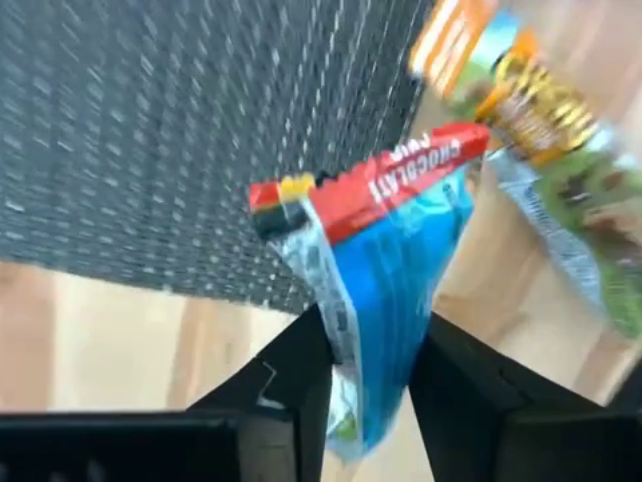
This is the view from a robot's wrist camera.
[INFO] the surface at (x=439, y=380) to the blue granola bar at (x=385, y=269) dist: 2 cm
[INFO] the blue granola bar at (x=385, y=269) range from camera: 8 cm
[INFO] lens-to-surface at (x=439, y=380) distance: 8 cm
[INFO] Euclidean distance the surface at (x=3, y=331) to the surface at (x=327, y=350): 13 cm
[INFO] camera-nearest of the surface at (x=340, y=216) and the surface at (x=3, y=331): the surface at (x=340, y=216)
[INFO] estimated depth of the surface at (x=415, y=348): 9 cm
